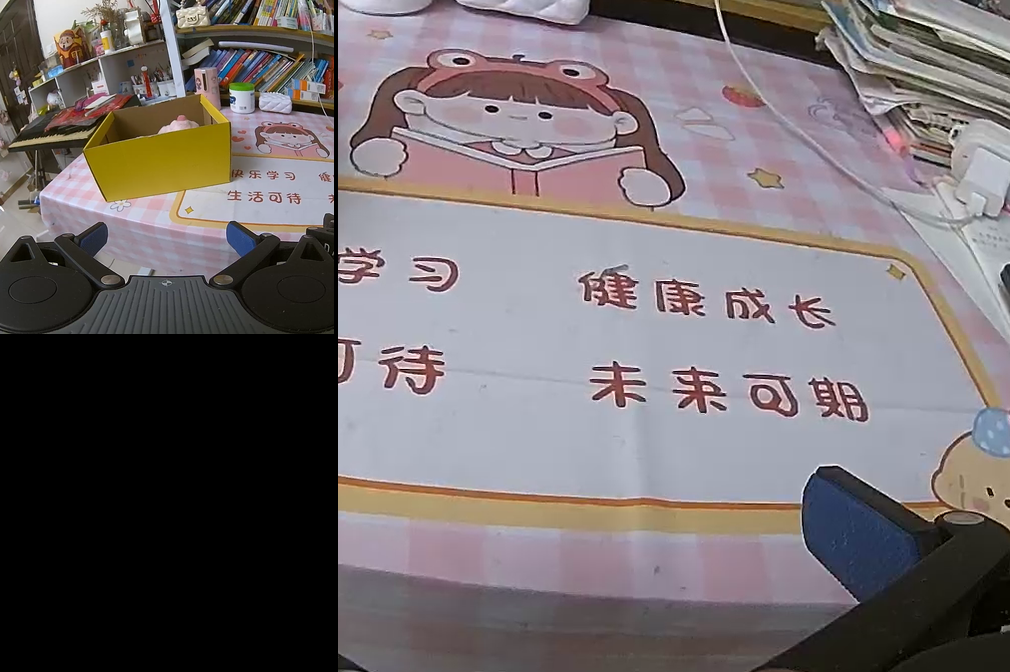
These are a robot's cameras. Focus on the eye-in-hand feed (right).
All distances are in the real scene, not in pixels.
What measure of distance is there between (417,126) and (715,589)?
0.34 meters

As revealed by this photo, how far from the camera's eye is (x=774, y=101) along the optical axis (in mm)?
614

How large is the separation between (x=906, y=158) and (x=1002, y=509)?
0.36 m

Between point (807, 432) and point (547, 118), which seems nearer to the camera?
point (807, 432)

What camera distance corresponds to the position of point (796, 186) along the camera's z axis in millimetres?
506

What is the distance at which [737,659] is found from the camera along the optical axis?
0.24 metres

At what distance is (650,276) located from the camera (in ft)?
1.26

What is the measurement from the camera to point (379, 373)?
0.943 feet

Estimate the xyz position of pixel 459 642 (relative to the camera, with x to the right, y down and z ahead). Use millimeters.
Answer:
(-67, 102, 223)

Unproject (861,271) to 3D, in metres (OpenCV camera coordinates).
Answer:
(0.116, -0.038, 0.445)

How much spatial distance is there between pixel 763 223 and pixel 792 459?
0.600ft

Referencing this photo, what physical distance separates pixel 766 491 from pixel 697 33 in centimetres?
57.1

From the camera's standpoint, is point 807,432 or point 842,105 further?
point 842,105

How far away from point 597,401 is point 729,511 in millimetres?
72

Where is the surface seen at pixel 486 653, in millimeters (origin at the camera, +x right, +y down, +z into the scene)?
(-58, 105, 224)

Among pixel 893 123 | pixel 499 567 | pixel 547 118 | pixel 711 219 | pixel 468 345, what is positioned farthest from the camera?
pixel 893 123

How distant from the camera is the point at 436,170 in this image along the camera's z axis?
0.41m

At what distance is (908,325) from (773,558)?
7.56 inches

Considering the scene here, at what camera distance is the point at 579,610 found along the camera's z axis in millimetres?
240

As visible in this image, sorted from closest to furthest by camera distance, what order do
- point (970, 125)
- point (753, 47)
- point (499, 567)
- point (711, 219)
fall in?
point (499, 567)
point (711, 219)
point (970, 125)
point (753, 47)

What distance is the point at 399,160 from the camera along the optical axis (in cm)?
40.5

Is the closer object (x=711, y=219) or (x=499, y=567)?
(x=499, y=567)

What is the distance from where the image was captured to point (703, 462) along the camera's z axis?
0.30 metres
